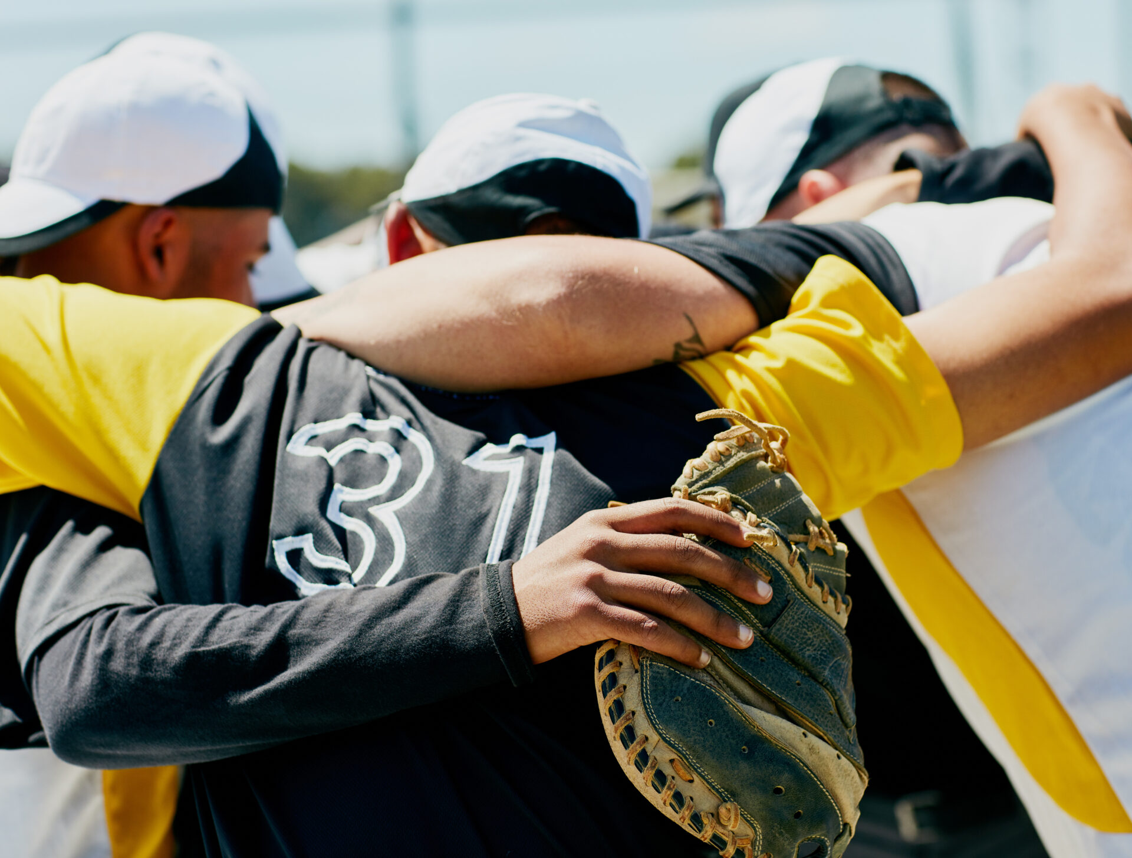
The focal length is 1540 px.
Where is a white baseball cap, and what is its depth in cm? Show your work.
Pixel: (799, 131)
Endpoints: (668, 210), (917, 82)
Size in the image = sqrt((917 - 668)**2 + (210 - 82)**2) = 280 px
Real size ~ 25.6 cm
Depth = focal length * real size / size in the image = 1540 * 25.6 / 280 = 140.8 cm
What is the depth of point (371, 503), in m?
0.902
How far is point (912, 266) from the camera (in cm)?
102.6
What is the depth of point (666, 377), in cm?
94.3
